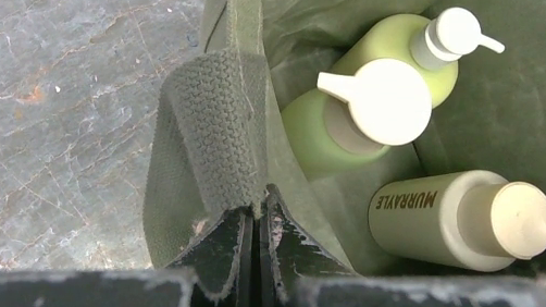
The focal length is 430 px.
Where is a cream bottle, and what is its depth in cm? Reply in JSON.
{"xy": [473, 220], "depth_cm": 27.2}
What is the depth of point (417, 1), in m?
0.299
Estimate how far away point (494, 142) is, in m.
0.326
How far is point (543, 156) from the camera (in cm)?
29.1
